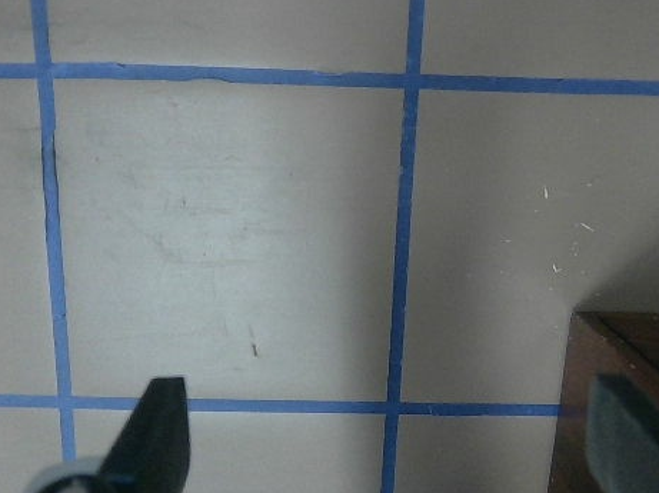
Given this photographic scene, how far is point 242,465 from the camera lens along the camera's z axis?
0.507 metres

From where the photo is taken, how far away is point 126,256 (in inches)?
18.20

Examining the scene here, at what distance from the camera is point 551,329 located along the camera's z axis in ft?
1.573

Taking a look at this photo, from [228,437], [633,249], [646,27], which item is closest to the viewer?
[646,27]

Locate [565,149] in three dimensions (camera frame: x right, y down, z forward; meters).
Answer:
(0.159, -0.066, 0.446)

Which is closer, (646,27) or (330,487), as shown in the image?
(646,27)

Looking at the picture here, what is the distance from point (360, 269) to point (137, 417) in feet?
1.141

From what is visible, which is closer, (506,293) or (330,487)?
(506,293)

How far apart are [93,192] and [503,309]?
0.295 m

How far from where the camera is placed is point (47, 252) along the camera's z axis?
46.1 centimetres

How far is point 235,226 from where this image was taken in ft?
1.502

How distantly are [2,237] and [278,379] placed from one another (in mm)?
214

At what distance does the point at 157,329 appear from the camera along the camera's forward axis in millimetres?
477

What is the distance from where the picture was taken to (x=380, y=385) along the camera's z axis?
490 mm

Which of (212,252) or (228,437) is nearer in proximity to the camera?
(212,252)

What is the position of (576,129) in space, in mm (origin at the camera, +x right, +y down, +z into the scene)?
(166, -78, 442)

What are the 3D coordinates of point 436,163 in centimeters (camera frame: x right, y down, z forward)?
(7.2, -5.6, 44.7)

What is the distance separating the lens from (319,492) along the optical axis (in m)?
0.514

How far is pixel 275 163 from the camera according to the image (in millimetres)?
446

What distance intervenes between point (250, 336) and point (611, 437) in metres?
0.366

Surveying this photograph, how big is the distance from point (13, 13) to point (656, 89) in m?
0.419

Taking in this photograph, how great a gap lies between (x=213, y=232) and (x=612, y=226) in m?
0.275

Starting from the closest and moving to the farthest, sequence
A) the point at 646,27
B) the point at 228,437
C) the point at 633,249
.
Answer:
the point at 646,27
the point at 633,249
the point at 228,437
